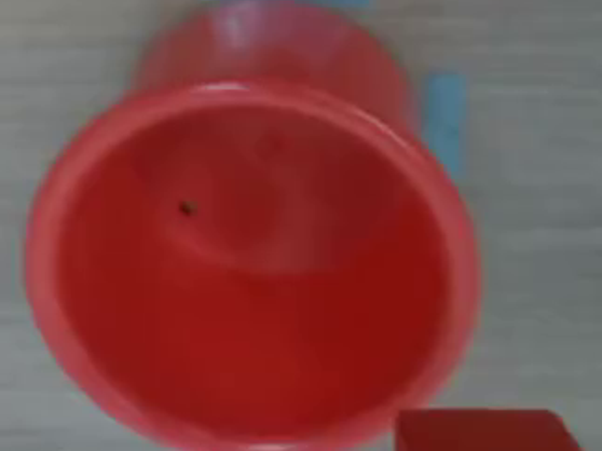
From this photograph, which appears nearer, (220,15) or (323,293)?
(220,15)

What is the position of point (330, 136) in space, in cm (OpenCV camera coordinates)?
(0.8, -2.3, 29.4)

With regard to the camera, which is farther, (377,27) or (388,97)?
(377,27)

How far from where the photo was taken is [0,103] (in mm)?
300

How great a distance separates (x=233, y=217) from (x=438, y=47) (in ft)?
0.230

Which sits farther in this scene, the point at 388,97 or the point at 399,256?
the point at 399,256

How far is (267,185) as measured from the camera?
0.300 metres

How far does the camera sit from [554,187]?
306mm

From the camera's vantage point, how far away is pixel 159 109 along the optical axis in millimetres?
217

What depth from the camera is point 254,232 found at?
0.306 metres

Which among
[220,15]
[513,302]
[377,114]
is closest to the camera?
[377,114]

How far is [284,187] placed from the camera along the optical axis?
11.84 inches

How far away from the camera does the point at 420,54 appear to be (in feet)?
0.946

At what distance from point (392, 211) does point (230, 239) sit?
44 mm

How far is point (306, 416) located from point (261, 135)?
0.074 metres

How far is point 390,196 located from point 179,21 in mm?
71

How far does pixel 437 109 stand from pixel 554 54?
32mm

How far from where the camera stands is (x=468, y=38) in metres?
0.285

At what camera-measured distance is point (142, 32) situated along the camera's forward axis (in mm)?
288

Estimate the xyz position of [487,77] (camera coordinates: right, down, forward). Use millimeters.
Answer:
(48, -38, 291)

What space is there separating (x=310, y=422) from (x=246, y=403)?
0.052ft

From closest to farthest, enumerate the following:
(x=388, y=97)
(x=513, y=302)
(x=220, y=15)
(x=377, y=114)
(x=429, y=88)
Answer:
(x=377, y=114) < (x=388, y=97) < (x=220, y=15) < (x=429, y=88) < (x=513, y=302)

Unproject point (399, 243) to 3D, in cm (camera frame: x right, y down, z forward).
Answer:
(2.5, 0.4, 28.9)
